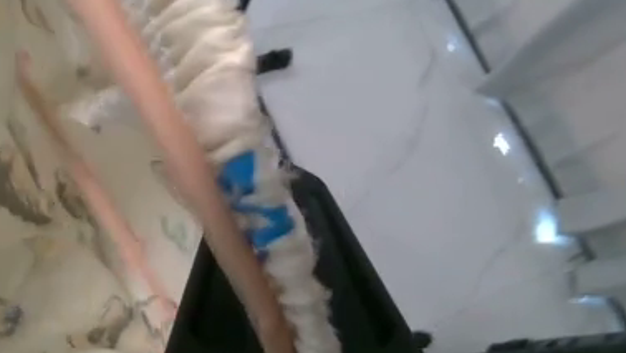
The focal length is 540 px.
### Roughly how far is point (615, 216) from point (552, 40) in the actual scene? Roughly is fine.
0.4 meters.

### distance from point (383, 101) to point (499, 224)? Roughly is fine.
0.4 meters.

### Work out how far point (567, 297) is from point (429, 287). Roughly is fine.
0.3 meters.

